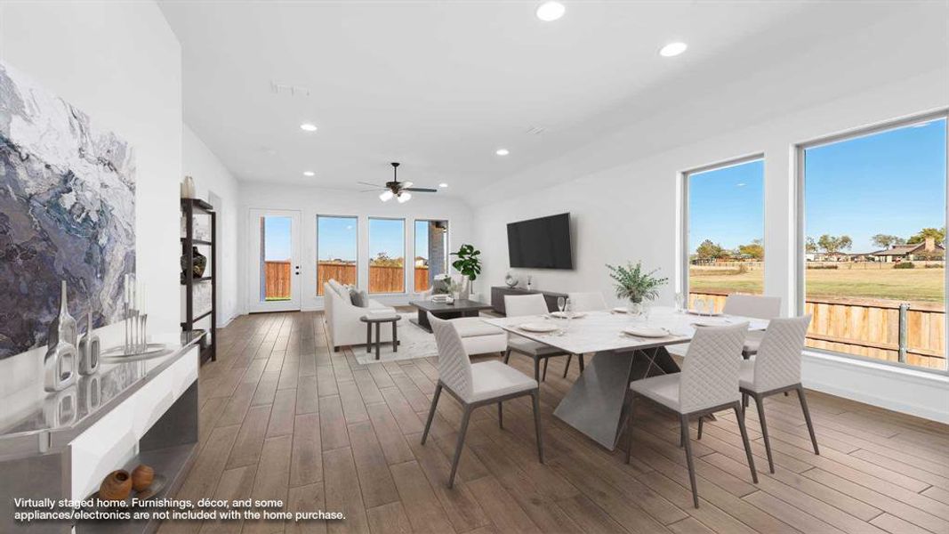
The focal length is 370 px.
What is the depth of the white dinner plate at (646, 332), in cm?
211.1
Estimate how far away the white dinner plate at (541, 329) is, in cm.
224.6
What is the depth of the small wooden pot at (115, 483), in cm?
152.1
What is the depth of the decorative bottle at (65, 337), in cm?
121.3
